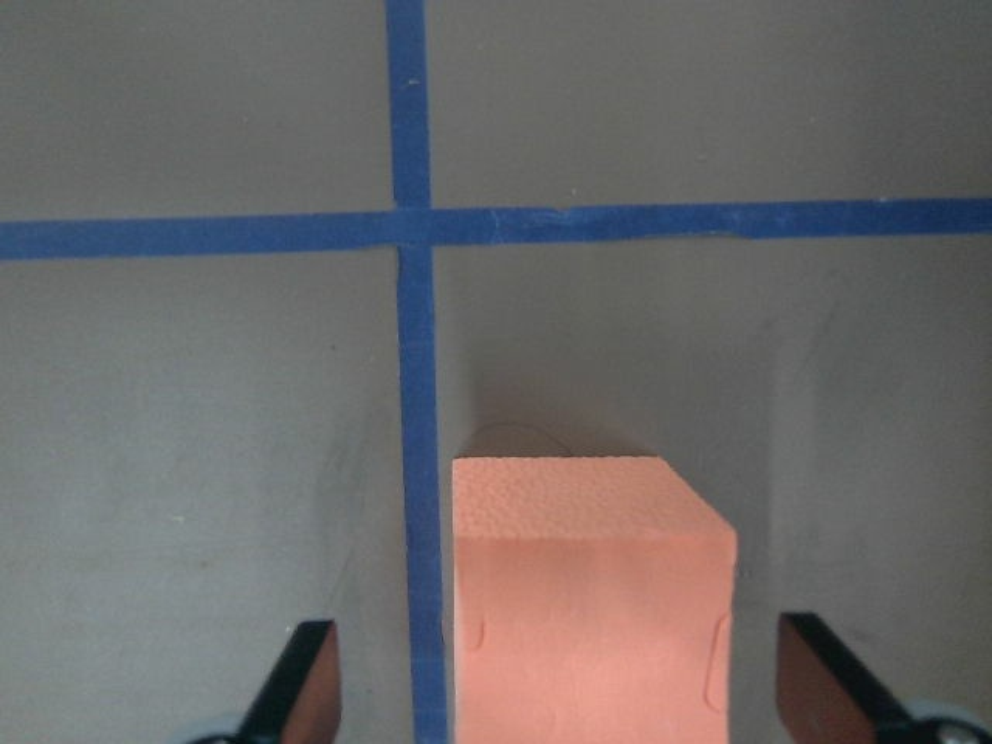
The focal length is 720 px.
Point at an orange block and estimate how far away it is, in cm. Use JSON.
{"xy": [594, 564], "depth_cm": 14.7}
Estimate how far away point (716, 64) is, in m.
0.19
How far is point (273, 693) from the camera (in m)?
0.12
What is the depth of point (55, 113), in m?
0.18
